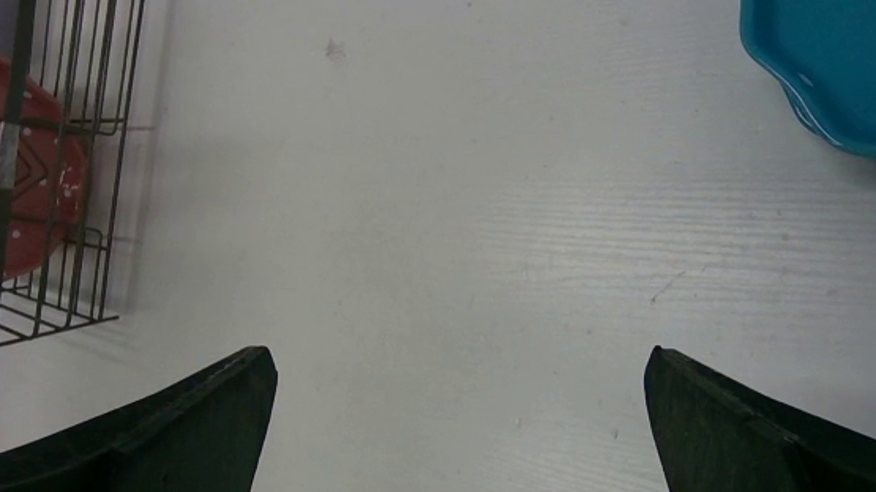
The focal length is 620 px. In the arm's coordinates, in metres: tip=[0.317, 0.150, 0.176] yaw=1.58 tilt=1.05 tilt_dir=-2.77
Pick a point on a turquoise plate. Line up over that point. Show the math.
Turquoise plate: pixel (873, 24)
Spot straight below the gripper: (653, 343)
Error right in the picture ≈ 0.094 m
Error up in the picture ≈ 0.118 m
Picture right, in the arm's axes = (cos(yaw), sin(yaw)) = (cos(1.58), sin(1.58)) = (-0.009, 1.000)
Picture up, in the arm's axes = (-sin(yaw), cos(yaw)) = (-1.000, -0.009)
Move = error right × picture right + error up × picture up = 0.094 × (-0.009, 1.000) + 0.118 × (-1.000, -0.009) = (-0.119, 0.093) m
Goal = tip + move = (0.317, 0.150) + (-0.119, 0.093) = (0.198, 0.243) m
Length of the move = √((-0.119)² + 0.093²) = 0.151 m
Lined up already (within 0.02 m)? 0.151 ≥ 0.02, so no
